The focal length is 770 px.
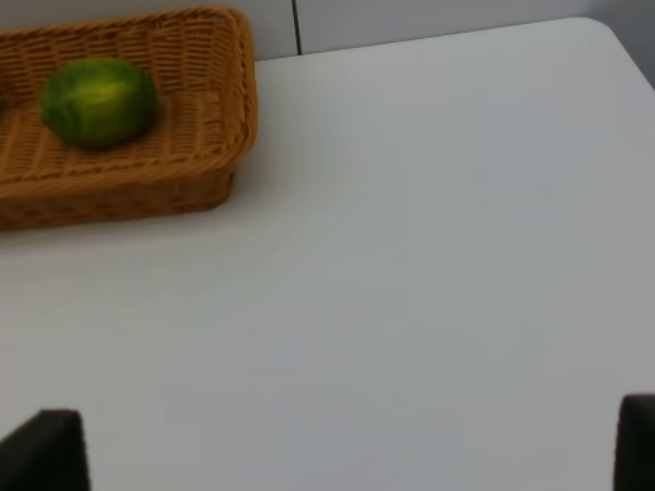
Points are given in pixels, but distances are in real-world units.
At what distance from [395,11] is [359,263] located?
26.9cm

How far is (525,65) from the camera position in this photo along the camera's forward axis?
0.64 m

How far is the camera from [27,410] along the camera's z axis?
1.437 feet

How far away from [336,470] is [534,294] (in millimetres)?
166

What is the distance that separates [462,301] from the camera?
47.2 cm

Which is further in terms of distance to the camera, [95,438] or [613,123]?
[613,123]

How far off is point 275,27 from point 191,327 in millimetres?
304

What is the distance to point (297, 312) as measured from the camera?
474 mm

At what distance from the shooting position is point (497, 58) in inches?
25.51

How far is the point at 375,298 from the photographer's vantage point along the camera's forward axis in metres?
0.48

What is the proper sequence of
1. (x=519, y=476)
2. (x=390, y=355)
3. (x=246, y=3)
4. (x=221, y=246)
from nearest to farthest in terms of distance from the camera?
(x=519, y=476), (x=390, y=355), (x=221, y=246), (x=246, y=3)

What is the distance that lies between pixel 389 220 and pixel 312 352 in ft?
0.39

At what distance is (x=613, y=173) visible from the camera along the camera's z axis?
54.3 centimetres

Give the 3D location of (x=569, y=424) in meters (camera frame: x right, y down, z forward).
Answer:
(0.128, 0.095, 0.409)

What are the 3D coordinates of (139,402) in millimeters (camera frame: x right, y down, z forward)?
(-106, 88, 437)

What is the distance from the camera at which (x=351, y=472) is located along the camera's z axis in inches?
15.70

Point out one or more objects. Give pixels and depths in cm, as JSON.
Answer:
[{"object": "green fruit", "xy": [100, 100], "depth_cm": 54.7}, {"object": "tan basket", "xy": [110, 186], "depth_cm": 48.6}]

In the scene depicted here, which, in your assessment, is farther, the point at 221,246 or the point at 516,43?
the point at 516,43
